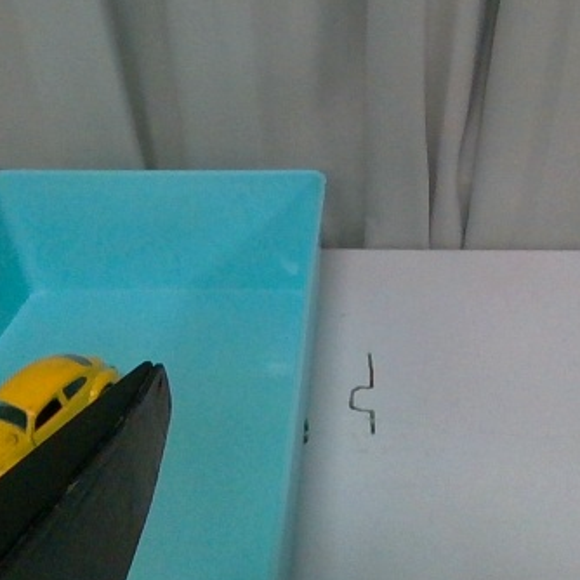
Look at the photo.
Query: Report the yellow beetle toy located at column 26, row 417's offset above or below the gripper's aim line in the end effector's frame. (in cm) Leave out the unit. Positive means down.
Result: +19.9
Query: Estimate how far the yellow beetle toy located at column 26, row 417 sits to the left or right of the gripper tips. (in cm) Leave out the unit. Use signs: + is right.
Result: -19.0
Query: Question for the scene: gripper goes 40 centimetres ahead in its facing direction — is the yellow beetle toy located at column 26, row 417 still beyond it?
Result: No.
